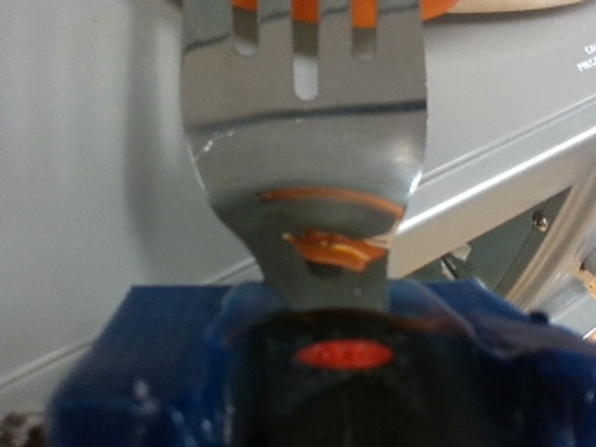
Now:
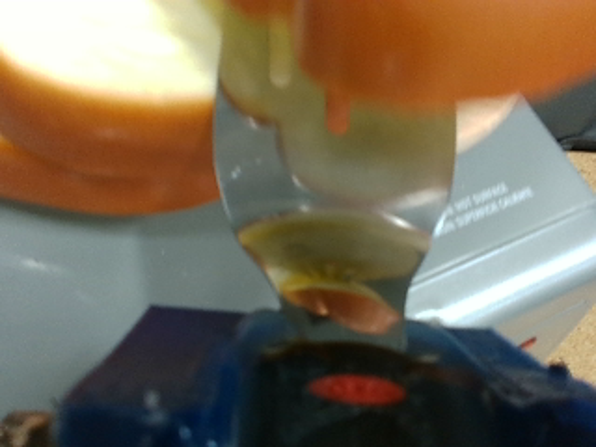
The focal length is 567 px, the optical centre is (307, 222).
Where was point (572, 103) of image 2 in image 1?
out of view
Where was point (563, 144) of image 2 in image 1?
out of view
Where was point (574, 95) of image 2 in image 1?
out of view
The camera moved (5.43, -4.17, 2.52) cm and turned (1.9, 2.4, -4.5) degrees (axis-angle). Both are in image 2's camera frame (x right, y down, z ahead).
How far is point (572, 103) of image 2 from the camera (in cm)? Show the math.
In image 1: out of view, so can't triangulate
Depth ≈ 51.9 cm
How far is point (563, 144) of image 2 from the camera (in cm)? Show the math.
In image 1: out of view, so can't triangulate
Depth ≈ 55.4 cm
